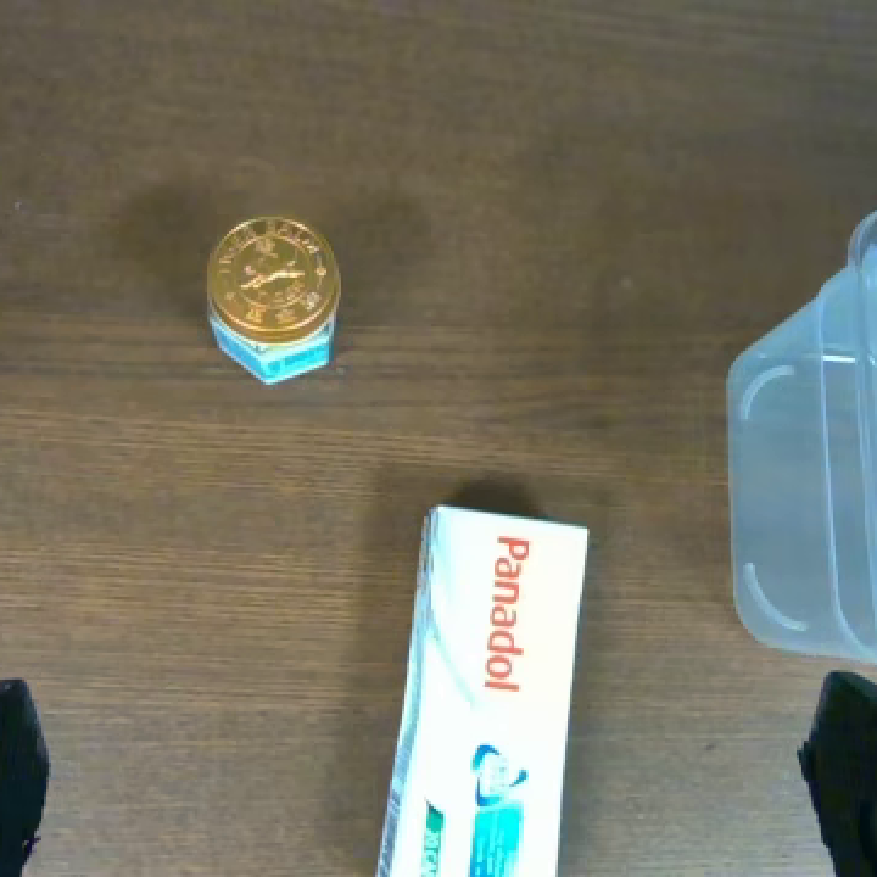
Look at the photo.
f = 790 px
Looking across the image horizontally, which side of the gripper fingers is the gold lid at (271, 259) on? left
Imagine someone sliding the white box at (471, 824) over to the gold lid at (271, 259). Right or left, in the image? left
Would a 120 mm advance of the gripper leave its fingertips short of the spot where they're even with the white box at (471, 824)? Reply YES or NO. NO.
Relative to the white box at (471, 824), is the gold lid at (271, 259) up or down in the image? up
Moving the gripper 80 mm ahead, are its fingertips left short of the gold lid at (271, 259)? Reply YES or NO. YES.
